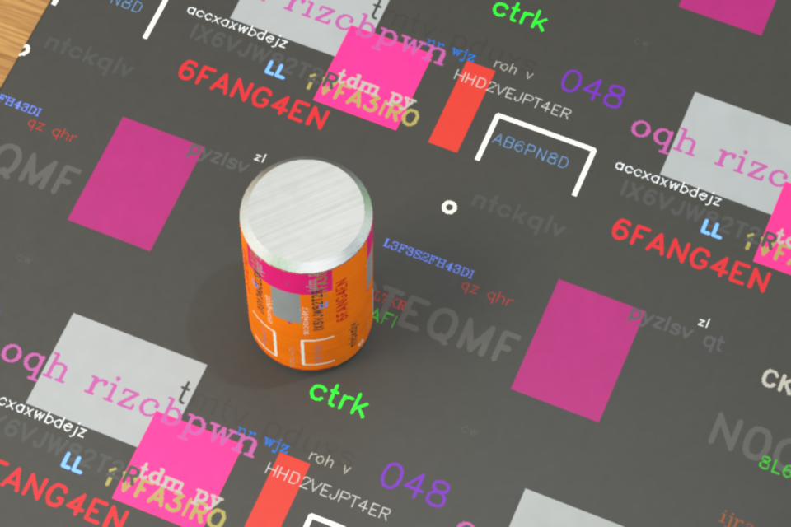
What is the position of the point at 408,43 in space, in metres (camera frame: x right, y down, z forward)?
(0.007, -0.125, 1.493)

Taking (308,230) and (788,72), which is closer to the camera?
(308,230)

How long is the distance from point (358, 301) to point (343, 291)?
28 mm

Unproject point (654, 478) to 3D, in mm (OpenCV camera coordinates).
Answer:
(135, 112, 1372)

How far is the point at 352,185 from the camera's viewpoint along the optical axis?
1311 mm

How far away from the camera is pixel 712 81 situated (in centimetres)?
148.3

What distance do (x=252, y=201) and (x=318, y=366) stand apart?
0.404 feet

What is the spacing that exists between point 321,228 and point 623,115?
24.6 cm

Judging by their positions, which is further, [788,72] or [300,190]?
[788,72]

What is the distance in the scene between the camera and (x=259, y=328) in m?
1.378

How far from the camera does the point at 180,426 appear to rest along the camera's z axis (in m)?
1.384

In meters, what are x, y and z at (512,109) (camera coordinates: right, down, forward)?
(0.065, -0.086, 1.474)

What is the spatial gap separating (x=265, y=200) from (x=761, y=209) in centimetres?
29.9

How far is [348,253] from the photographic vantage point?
1296 millimetres

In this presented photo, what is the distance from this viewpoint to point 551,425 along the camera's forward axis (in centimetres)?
138.6

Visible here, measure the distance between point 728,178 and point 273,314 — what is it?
0.279m

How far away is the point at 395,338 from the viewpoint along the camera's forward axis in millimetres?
1408

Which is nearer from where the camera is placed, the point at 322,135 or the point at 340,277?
the point at 340,277

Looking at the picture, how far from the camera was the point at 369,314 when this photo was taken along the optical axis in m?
1.386

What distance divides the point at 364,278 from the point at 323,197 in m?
0.053

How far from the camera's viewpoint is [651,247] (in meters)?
1.434
